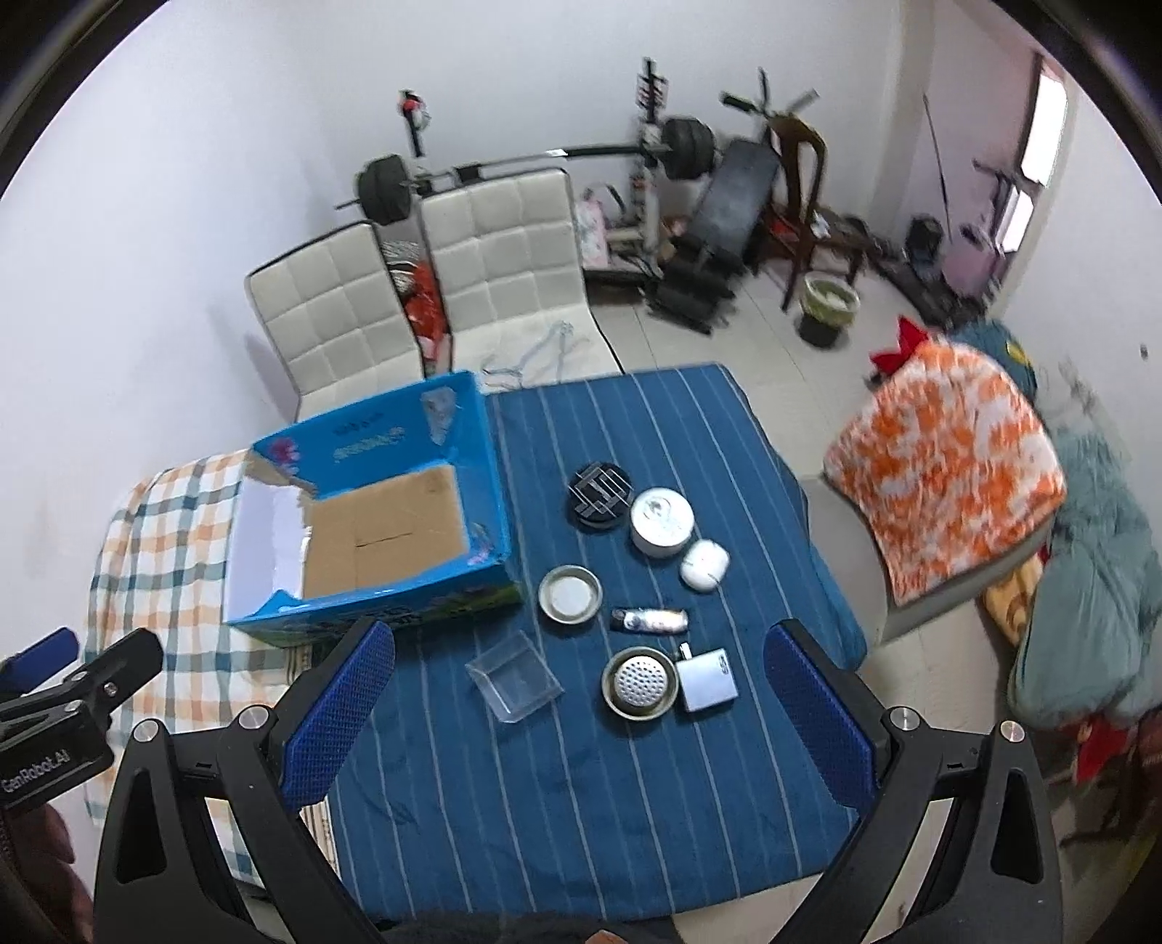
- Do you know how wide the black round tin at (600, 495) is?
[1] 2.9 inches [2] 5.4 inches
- [1]
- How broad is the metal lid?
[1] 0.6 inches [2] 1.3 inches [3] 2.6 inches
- [3]
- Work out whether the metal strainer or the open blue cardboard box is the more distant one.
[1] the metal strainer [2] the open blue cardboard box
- [2]
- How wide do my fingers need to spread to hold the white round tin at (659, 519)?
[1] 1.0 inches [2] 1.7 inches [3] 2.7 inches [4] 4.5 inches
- [3]
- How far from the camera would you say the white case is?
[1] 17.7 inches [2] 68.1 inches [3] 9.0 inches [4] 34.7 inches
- [1]
